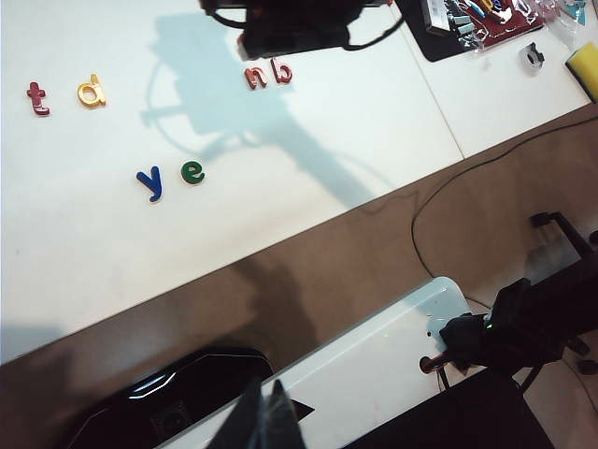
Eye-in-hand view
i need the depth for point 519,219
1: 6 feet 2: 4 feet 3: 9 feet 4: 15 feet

1

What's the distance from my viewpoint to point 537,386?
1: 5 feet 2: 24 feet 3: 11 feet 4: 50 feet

1

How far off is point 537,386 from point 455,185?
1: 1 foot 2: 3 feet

2

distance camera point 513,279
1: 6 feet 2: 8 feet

1

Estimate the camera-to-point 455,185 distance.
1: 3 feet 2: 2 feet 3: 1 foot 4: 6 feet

4

